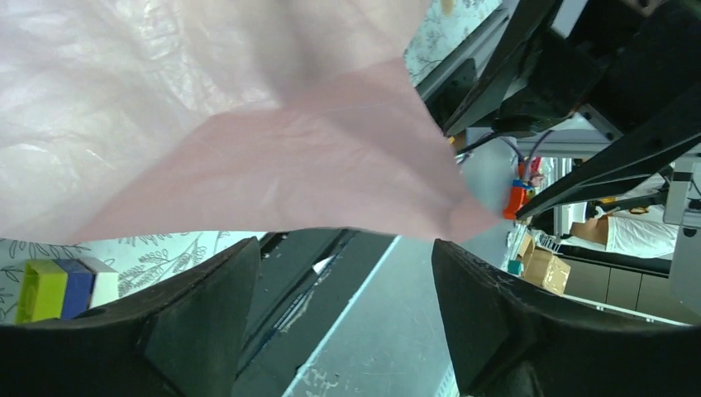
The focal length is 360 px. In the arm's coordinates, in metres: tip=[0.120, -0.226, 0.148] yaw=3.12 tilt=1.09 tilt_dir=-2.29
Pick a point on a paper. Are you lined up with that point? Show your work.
Paper: pixel (210, 115)
Going straight down, the gripper lands at: (203, 217)
Error right in the image ≈ 0.018 m
Error up in the image ≈ 0.064 m
Image right, in the arm's axes = (cos(yaw), sin(yaw)) = (cos(3.12), sin(3.12)) = (-1.000, 0.022)
Image up, in the arm's axes = (-sin(yaw), cos(yaw)) = (-0.022, -1.000)
Move = error right * image right + error up * image up = 0.018 * (-1.000, 0.022) + 0.064 * (-0.022, -1.000) = (-0.019, -0.064) m
New position = tip + move = (0.120, -0.226) + (-0.019, -0.064) = (0.101, -0.290) m
Distance to move = sqrt((-0.019)^2 + (-0.064)^2) = 0.067 m
Lined up (within 0.02 m)? 0.067 >= 0.02, so no
